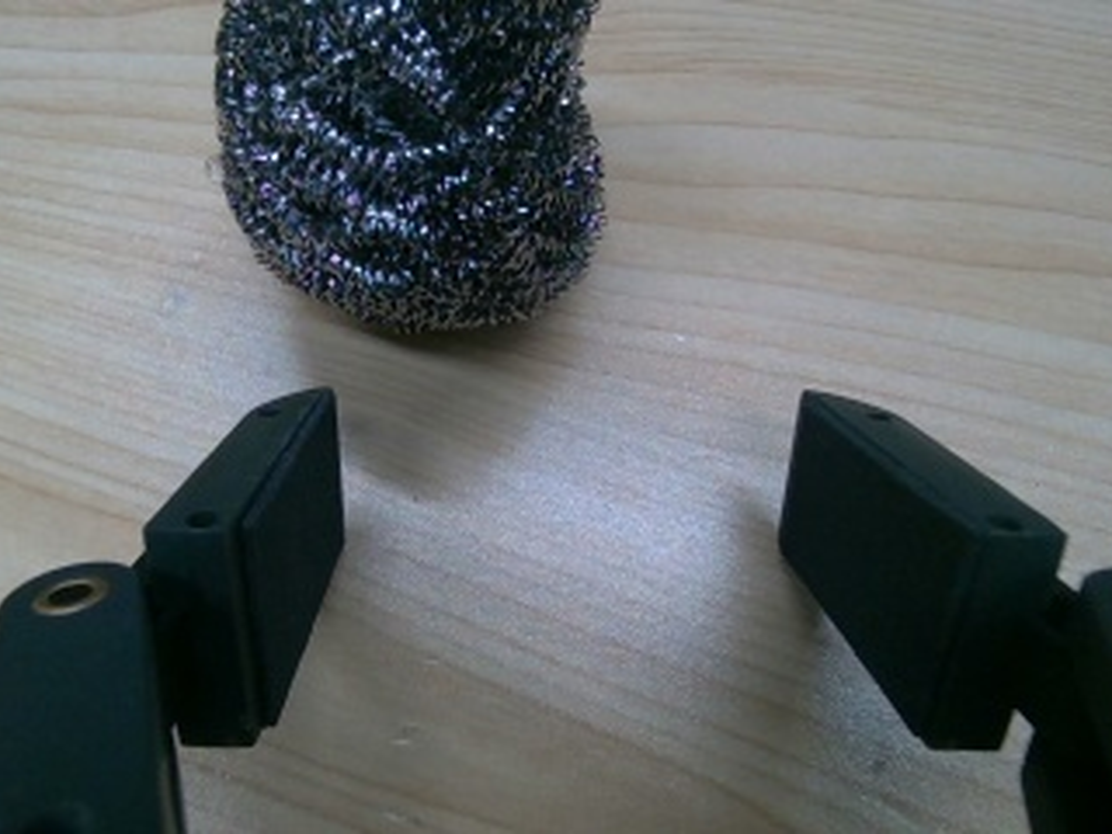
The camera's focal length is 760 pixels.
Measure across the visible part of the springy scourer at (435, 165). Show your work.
Actual size ≈ 5.0 cm
Endpoints: (224, 165), (599, 165)
Size in the image = 599 - 224 = 375 px
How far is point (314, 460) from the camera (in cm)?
8.3
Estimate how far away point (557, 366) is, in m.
0.123
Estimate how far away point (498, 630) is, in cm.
10.3
